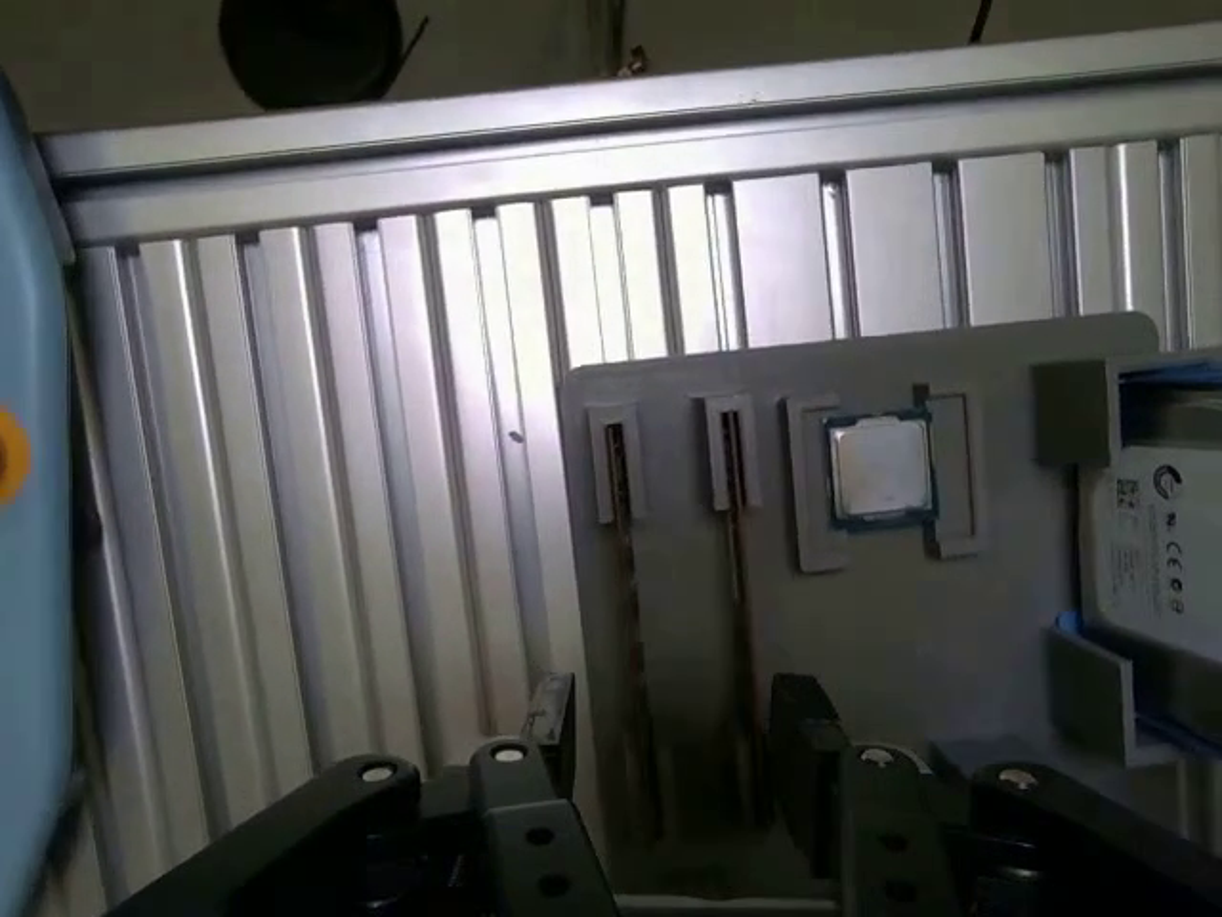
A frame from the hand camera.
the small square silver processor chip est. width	3 cm
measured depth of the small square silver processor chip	24 cm
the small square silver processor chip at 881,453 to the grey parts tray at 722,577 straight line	7 cm
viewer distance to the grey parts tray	26 cm
